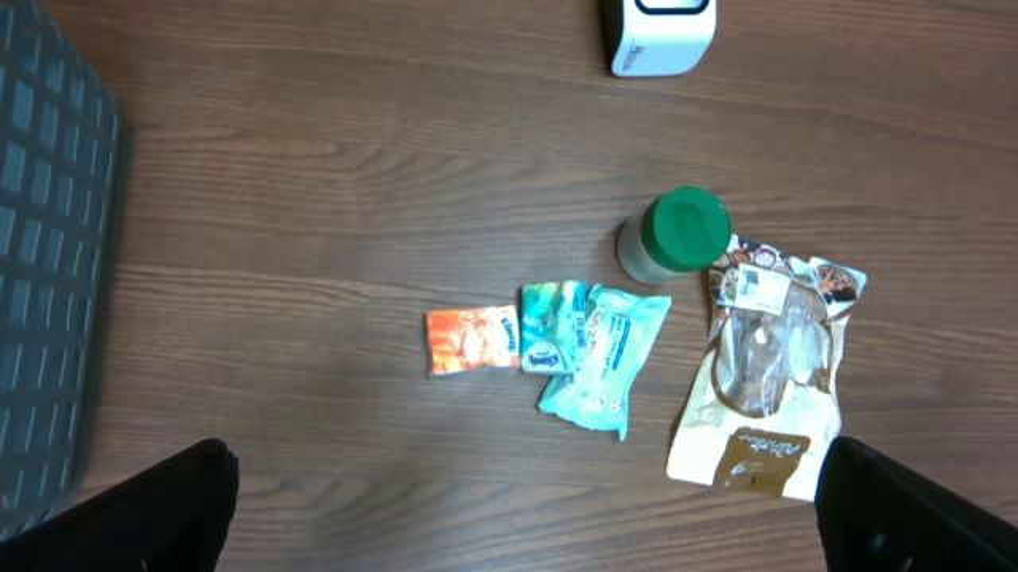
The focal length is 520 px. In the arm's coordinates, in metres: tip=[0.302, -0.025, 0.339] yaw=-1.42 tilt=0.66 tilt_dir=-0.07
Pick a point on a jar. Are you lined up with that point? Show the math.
Jar: at (673, 239)
Going straight down, the gripper lands at: (437, 401)
Error right in the image: about 0.172 m
Error up in the image: about 0.126 m
Image right, in the arm's axes = (cos(yaw), sin(yaw)) = (cos(-1.42), sin(-1.42)) = (0.150, -0.989)
Image up, in the arm's axes = (-sin(yaw), cos(yaw)) = (0.989, 0.150)
Move = error right * image right + error up * image up = 0.172 * (0.150, -0.989) + 0.126 * (0.989, 0.150) = (0.150, -0.151) m
New position = tip + move = (0.302, -0.025) + (0.150, -0.151) = (0.452, -0.176) m
Distance to move = sqrt(0.150^2 + (-0.151)^2) = 0.213 m
Lined up (within 0.02 m)? 0.213 >= 0.02, so no
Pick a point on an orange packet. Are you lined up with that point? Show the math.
Orange packet: at (471, 334)
Going straight down, the gripper lands at: (437, 401)
Error right in the image: about 0.024 m
Error up in the image: about 0.054 m
Image right, in the arm's axes = (cos(yaw), sin(yaw)) = (cos(-1.42), sin(-1.42)) = (0.150, -0.989)
Image up, in the arm's axes = (-sin(yaw), cos(yaw)) = (0.989, 0.150)
Move = error right * image right + error up * image up = 0.024 * (0.150, -0.989) + 0.054 * (0.989, 0.150) = (0.057, -0.016) m
New position = tip + move = (0.302, -0.025) + (0.057, -0.016) = (0.359, -0.041) m
Distance to move = sqrt(0.057^2 + (-0.016)^2) = 0.059 m
Lined up (within 0.02 m)? 0.059 >= 0.02, so no
